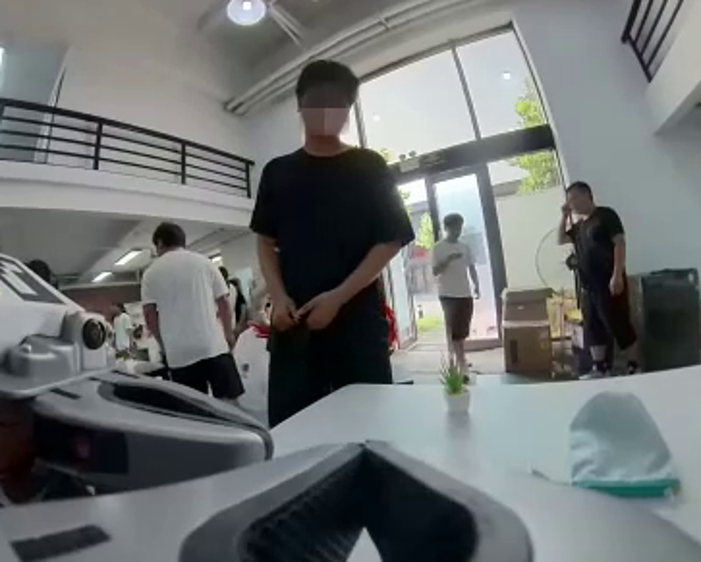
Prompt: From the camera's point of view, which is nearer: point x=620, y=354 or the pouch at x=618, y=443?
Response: The pouch at x=618, y=443

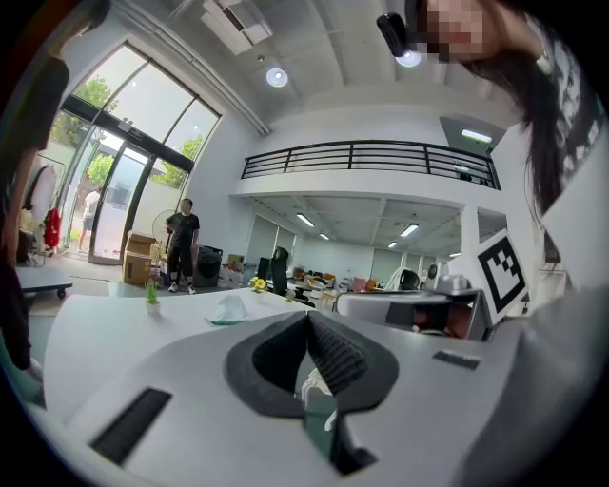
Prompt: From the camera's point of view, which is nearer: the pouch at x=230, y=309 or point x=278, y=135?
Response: The pouch at x=230, y=309

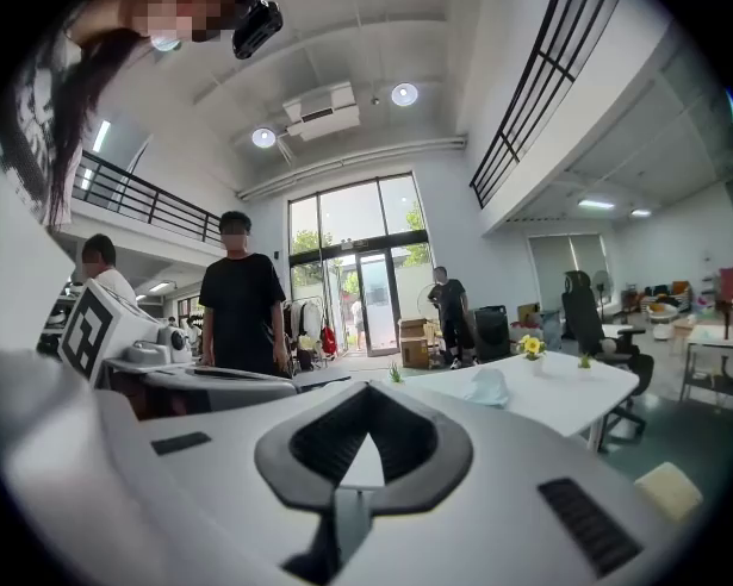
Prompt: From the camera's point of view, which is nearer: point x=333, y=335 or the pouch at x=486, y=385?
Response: The pouch at x=486, y=385

